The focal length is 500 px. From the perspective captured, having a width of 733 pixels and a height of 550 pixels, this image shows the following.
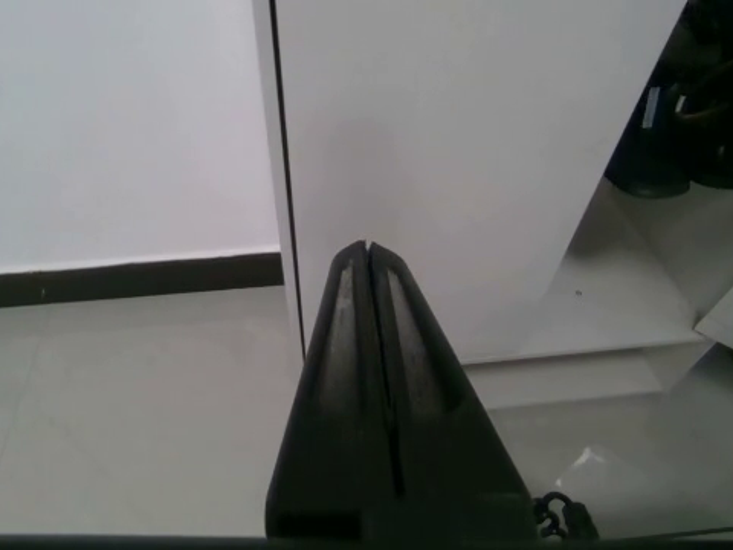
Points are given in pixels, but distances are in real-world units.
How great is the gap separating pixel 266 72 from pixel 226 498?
0.398 meters

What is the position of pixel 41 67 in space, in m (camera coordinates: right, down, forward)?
(-0.280, -0.178, 0.402)

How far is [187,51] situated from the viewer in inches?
16.27

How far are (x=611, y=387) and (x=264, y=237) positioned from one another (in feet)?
1.380

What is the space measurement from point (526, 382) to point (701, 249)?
0.207 metres

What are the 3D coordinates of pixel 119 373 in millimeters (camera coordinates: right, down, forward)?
(-277, 110, 531)

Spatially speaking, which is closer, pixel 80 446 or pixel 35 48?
pixel 35 48

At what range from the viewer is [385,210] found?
30.0cm

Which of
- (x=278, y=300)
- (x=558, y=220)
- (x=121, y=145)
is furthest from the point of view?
(x=278, y=300)

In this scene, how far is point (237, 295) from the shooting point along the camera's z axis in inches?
23.50

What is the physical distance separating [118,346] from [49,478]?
0.500 feet

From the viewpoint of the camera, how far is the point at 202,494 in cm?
46.3

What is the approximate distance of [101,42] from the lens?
1.303 feet

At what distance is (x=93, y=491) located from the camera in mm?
456

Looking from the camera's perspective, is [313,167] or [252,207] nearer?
[313,167]

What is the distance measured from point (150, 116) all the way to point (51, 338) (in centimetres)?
29.8

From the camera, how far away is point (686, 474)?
0.517 metres

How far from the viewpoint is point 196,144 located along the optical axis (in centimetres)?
47.1

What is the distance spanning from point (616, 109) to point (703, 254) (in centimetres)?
26.9

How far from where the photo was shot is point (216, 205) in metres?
0.523

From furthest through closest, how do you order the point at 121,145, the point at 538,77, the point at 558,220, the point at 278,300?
1. the point at 278,300
2. the point at 121,145
3. the point at 558,220
4. the point at 538,77

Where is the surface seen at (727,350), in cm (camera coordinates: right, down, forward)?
(42.2, 8.9, 61.1)

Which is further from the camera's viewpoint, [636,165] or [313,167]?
[636,165]
